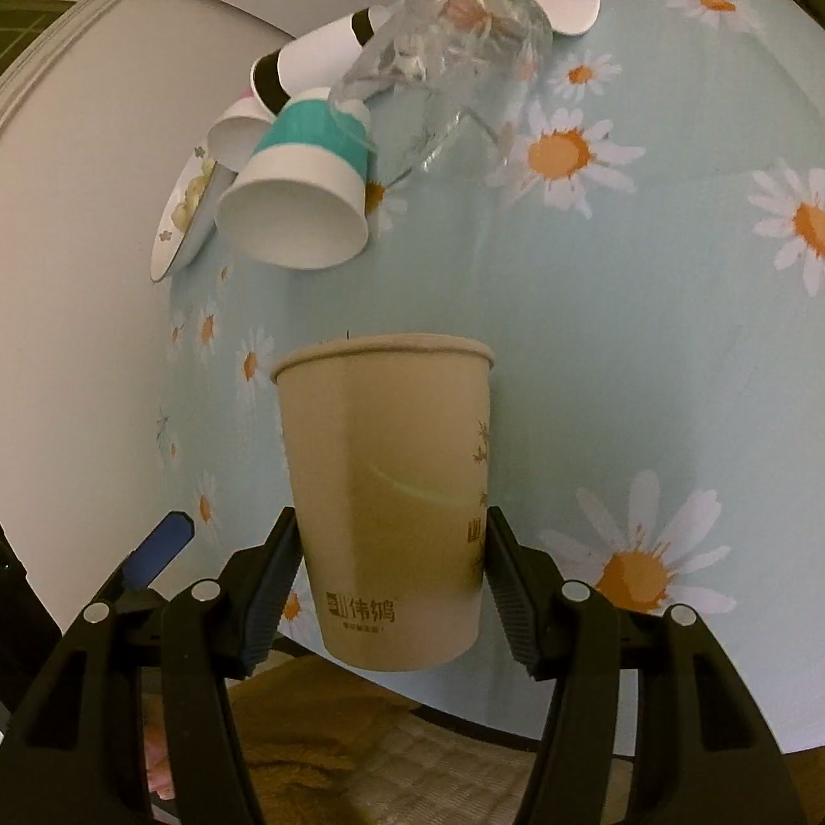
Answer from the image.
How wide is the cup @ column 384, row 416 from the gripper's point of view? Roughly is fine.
2 inches
